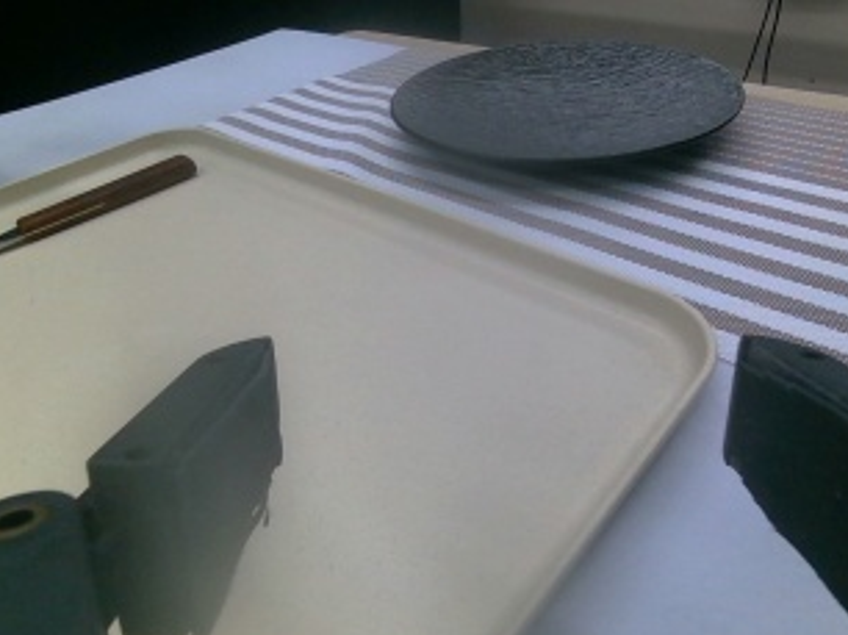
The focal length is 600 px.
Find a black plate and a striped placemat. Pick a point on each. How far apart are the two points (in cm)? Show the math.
Black plate: pixel (586, 101), depth ≈ 38.7 cm
Striped placemat: pixel (813, 220), depth ≈ 27.0 cm
Difference across the image ≈ 12.4 cm
Depth difference = 38.7 - 27.0 = 11.7 cm
Straight-line distance = √(difference across the image² + depth difference²) = √(12.4² + 11.7²) = 17.0 cm
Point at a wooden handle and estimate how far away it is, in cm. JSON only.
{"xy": [170, 173], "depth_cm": 34.9}
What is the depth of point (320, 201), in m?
0.318
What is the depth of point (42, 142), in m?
0.441
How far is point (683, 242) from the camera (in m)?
0.264
